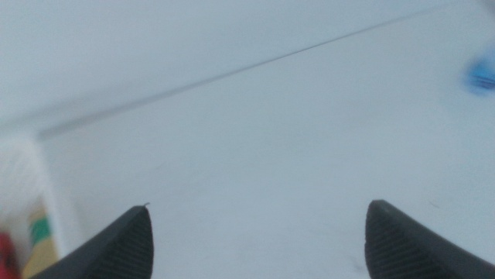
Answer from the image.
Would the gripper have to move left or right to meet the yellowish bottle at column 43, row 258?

Left.

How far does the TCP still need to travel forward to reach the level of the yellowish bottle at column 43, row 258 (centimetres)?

25.1 cm.

